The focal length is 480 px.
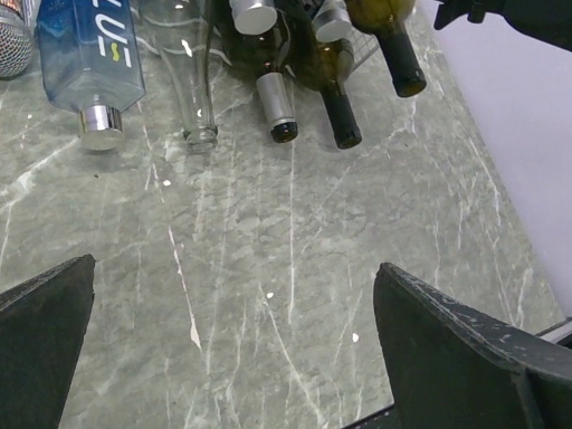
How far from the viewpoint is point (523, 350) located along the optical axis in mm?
87

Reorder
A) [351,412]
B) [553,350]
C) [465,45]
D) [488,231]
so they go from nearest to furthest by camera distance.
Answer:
[553,350]
[351,412]
[488,231]
[465,45]

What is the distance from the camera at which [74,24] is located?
35.7 cm

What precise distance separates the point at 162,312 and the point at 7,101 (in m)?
0.217

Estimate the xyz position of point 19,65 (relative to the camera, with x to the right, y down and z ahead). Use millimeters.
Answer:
(-216, -121, 373)

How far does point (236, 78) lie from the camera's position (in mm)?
545

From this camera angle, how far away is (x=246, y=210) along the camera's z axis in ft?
1.580

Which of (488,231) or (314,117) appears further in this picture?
(488,231)

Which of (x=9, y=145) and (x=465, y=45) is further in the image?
(x=465, y=45)

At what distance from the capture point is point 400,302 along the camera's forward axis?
5.05 inches

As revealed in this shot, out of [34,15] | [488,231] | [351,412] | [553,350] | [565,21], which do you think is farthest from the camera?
[488,231]

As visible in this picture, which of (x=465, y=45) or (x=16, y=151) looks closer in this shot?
(x=16, y=151)

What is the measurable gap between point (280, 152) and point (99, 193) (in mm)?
214

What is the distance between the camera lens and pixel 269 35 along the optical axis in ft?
1.638

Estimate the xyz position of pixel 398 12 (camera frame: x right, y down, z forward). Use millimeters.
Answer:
(112, -202, 489)

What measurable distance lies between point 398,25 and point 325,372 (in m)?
0.347

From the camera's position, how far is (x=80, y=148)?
1.325ft

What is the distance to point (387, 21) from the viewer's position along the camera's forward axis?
484mm

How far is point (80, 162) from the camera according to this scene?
1.308 ft

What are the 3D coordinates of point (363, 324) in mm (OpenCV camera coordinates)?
(81, 116, 514)

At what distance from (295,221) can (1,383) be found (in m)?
0.432

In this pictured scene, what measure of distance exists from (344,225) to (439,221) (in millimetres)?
177

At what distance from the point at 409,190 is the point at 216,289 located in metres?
0.332
